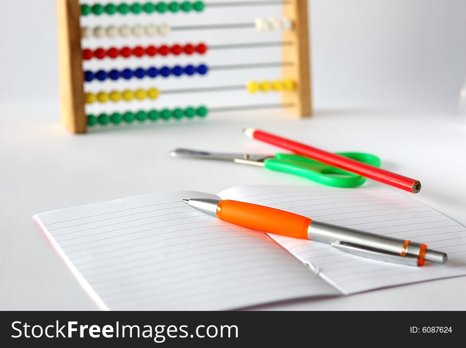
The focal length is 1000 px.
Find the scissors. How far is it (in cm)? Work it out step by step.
Pixel: (292, 166)
Edge pixels: (170, 153), (379, 166)
Apparent size = √((379 − 170)² + (166 − 153)²) = 209 px
Actual size ≈ 12.9 cm
Distance from the camera = focal length × actual size ÷ apparent size = 1000 × 12.9 ÷ 209 = 61.7 cm
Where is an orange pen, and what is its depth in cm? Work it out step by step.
Pixel: (318, 232)
Edge pixels: (182, 200), (445, 261)
Apparent size = √((445 − 182)² + (261 − 200)²) = 270 px
Actual size ≈ 13.2 cm
Distance from the camera = focal length × actual size ÷ apparent size = 1000 × 13.2 ÷ 270 = 48.9 cm
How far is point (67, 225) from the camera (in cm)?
51.3
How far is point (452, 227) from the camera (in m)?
0.52
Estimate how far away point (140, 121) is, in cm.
77.9
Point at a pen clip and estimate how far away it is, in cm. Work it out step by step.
Pixel: (374, 253)
Edge pixels: (331, 243), (417, 262)
Apparent size = √((417 − 331)² + (262 − 243)²) = 88 px
Actual size ≈ 4.2 cm
Distance from the camera = focal length × actual size ÷ apparent size = 1000 × 4.2 ÷ 88 = 47.7 cm
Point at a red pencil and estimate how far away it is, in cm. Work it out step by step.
Pixel: (338, 161)
Edge pixels: (244, 130), (419, 188)
Apparent size = √((419 − 244)² + (188 − 130)²) = 184 px
Actual size ≈ 10.8 cm
Distance from the camera = focal length × actual size ÷ apparent size = 1000 × 10.8 ÷ 184 = 58.7 cm
